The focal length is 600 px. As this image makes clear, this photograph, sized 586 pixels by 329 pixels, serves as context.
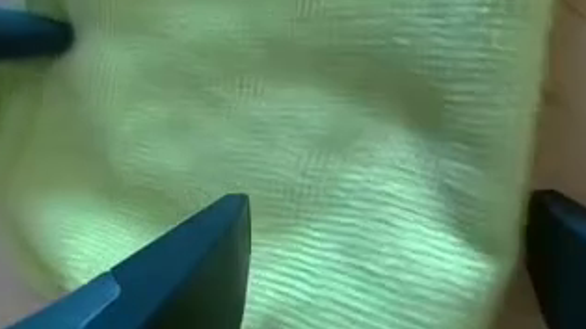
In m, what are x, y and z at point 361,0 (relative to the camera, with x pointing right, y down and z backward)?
(0.013, -0.032, -0.114)

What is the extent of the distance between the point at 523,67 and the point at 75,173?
12.6 centimetres

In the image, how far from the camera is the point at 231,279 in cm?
9.5

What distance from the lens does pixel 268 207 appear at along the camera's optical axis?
133mm

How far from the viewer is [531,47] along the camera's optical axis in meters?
0.093

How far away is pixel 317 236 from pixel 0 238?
12.5 centimetres

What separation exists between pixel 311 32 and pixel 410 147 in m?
0.032

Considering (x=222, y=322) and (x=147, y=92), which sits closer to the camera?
(x=222, y=322)

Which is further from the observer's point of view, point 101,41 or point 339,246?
point 101,41

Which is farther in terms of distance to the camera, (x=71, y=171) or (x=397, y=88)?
(x=71, y=171)

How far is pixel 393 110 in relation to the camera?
0.114 m

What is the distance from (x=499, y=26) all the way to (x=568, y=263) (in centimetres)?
3.8

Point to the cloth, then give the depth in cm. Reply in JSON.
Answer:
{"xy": [287, 58], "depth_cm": 12.7}

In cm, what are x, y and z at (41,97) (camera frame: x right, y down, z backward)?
(-7.3, -2.0, -18.0)

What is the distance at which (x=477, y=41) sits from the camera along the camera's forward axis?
0.098 meters

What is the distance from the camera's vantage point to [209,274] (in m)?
0.084

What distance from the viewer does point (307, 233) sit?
127 mm

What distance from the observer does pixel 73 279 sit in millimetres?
171
